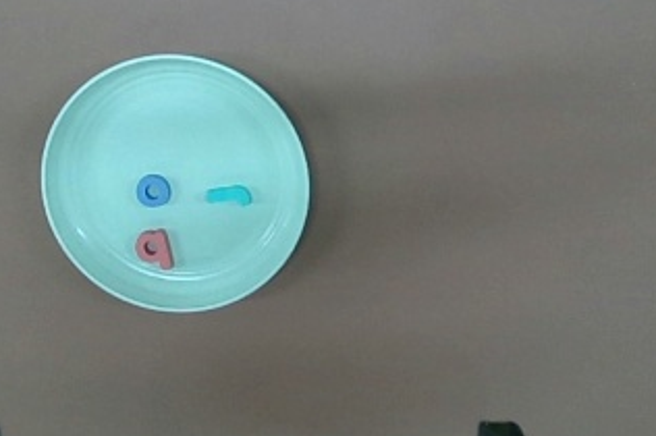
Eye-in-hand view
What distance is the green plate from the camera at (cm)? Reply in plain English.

Maybe 60.9 cm.

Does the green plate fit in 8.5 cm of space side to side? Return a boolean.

false

